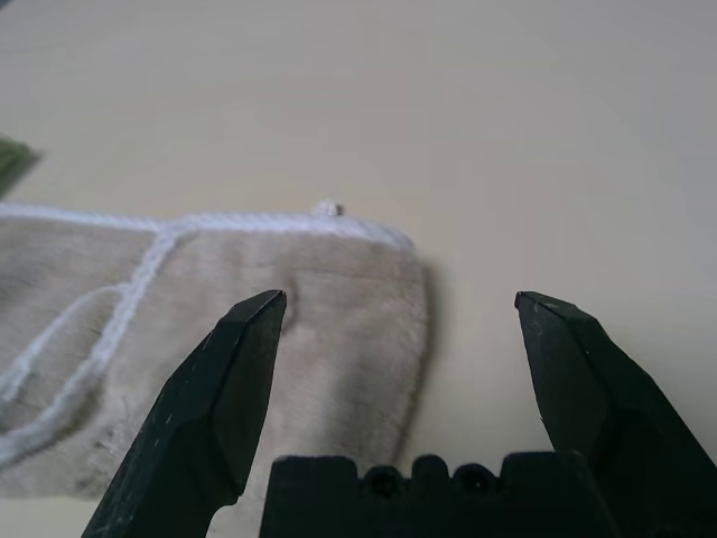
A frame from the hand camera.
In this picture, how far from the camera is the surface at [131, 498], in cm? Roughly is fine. 6cm
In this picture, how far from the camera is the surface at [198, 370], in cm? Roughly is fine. 8cm
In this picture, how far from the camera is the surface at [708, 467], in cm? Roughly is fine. 6cm
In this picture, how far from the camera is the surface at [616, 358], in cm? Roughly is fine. 8cm
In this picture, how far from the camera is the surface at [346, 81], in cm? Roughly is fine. 29cm
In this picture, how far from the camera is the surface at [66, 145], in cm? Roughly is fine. 33cm
